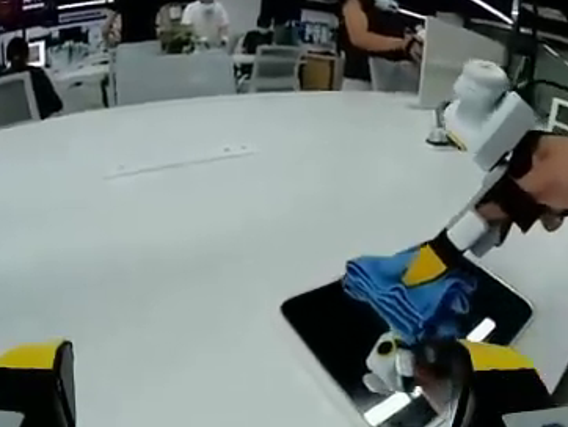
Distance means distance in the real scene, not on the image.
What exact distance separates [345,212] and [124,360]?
34.5cm

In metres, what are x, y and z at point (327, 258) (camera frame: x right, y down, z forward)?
(0.049, 0.050, 0.370)

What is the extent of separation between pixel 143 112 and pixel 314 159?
0.68m

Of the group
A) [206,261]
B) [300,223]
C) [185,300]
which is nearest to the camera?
[185,300]

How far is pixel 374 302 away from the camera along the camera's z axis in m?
0.29

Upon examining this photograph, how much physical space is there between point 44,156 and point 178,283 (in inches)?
23.81

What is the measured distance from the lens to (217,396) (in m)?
0.21

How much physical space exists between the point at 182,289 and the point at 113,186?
0.30 metres

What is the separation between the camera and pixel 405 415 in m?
0.20

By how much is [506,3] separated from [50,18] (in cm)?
604.9

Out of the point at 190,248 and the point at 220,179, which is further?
the point at 220,179

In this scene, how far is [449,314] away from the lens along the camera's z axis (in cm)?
25.1

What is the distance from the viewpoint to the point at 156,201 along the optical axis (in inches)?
18.37

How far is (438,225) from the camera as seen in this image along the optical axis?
450 mm

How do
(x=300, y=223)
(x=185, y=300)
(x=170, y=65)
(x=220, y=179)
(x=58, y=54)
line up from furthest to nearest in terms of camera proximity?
(x=58, y=54) → (x=170, y=65) → (x=220, y=179) → (x=300, y=223) → (x=185, y=300)

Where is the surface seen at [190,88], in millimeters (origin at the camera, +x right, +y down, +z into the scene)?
(-360, -489, 1203)

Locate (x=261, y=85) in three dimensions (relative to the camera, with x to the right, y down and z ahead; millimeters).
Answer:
(-202, -1204, 2975)

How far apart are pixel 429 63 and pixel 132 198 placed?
118.3 cm

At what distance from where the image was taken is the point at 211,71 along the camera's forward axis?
3.980 ft

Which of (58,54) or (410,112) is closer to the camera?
(410,112)

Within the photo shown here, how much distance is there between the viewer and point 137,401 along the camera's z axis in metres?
0.20

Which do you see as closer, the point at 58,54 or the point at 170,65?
the point at 170,65

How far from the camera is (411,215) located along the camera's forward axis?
0.47 meters
